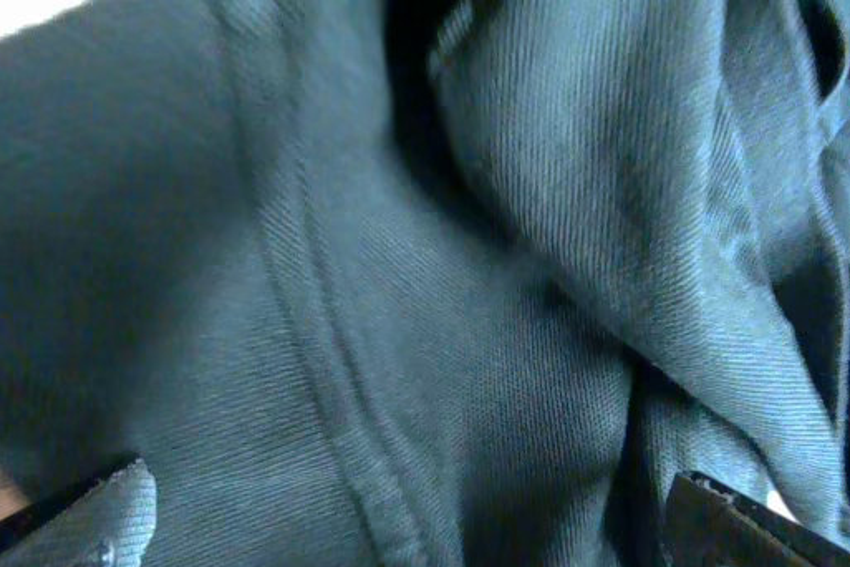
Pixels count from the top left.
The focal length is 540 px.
The gripper's remaining advance to be level with the grey garment near (405, 259) is 3.5cm.
The sideways and vertical offset from the gripper's axis to the grey garment near (405, 259) is 0.1cm to the left and 3.0cm up.
